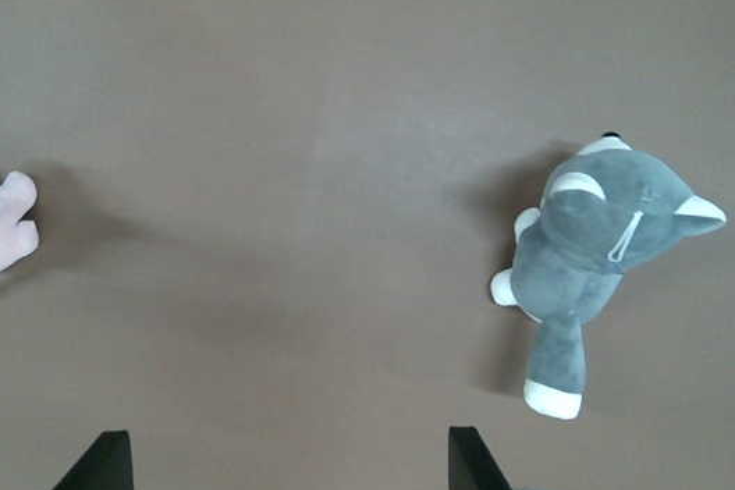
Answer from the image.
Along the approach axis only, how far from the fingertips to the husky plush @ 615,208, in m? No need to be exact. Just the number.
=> 0.28
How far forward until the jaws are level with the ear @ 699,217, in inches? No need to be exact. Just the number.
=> 11
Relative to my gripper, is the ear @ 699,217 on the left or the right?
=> right
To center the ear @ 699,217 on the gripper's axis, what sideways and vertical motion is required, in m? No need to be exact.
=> right by 0.32 and up by 0.05
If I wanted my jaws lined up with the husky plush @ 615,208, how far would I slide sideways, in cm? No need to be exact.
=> right by 25
